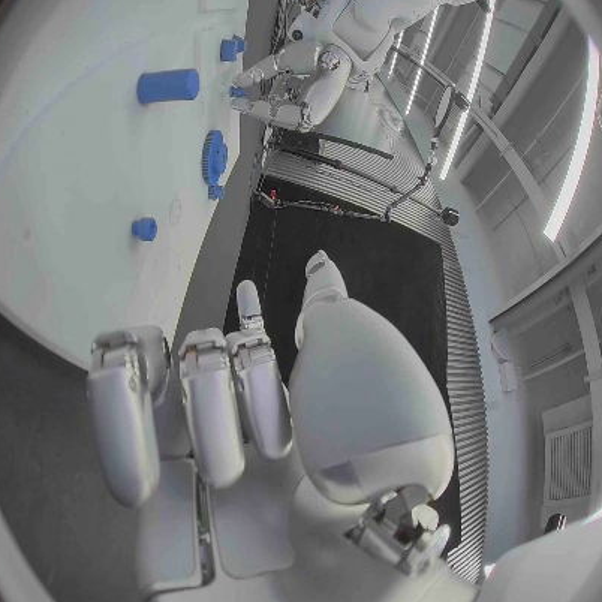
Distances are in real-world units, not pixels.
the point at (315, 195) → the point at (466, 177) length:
278.9 centimetres
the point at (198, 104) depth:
16.1 centimetres
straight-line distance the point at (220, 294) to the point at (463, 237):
244.9 centimetres
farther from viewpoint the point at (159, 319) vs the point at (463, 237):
The point at (463, 237)
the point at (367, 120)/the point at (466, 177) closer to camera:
The point at (367, 120)
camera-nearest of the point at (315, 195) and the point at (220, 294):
The point at (220, 294)
